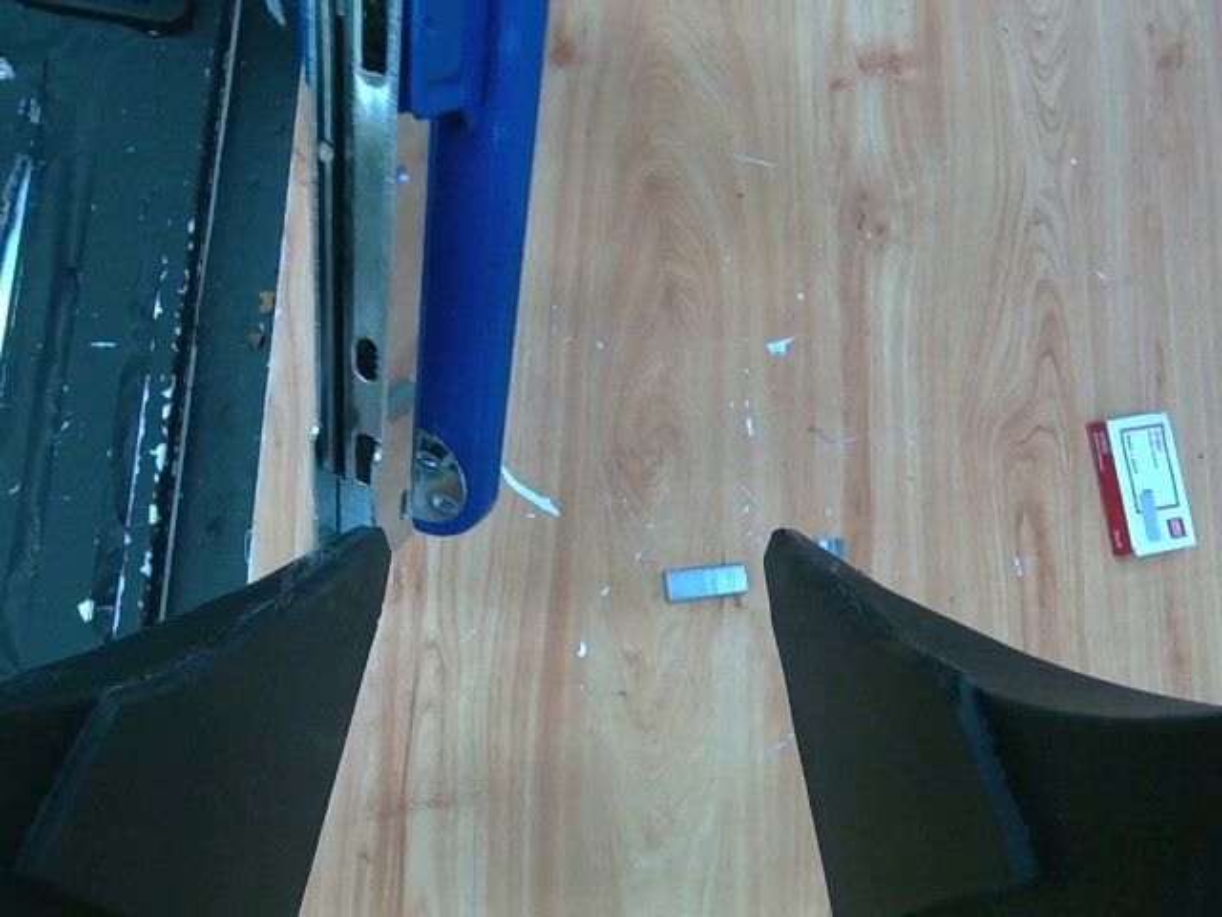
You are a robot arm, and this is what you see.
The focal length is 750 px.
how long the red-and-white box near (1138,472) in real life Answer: 6.9 cm or so.
